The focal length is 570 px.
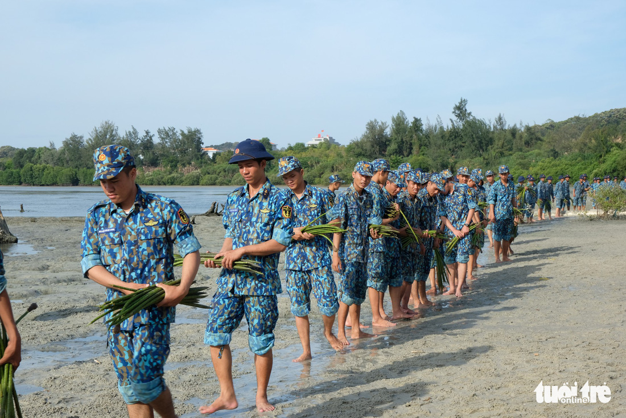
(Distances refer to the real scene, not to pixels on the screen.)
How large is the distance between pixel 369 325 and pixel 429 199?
2.22 metres

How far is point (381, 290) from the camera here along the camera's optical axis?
7723 millimetres

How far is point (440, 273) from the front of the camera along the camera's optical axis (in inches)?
359

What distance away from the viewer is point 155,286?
342 centimetres

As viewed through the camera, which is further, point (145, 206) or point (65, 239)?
point (65, 239)

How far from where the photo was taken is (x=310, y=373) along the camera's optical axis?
5.84m

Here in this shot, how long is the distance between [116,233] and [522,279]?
366 inches

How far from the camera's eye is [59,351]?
6.69m

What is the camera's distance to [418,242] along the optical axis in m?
8.01

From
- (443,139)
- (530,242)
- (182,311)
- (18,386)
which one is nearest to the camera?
(18,386)

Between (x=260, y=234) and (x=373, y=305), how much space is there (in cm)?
360

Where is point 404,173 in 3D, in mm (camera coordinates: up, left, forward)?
(550, -1434, 8844)

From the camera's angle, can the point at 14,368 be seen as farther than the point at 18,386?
No

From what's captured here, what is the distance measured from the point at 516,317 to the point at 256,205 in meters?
4.92

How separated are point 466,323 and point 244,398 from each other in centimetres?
381

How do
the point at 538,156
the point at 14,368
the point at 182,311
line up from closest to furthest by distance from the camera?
1. the point at 14,368
2. the point at 182,311
3. the point at 538,156

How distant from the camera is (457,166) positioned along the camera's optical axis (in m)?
68.6

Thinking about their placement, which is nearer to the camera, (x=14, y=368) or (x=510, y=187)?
(x=14, y=368)

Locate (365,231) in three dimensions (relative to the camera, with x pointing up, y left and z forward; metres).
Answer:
(-0.28, -0.64, 6.95)

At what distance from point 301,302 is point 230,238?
1.45 meters

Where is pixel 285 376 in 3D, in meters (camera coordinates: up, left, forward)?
(-1.70, 0.28, 5.74)

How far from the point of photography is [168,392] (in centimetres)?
362

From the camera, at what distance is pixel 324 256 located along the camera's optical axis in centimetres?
609
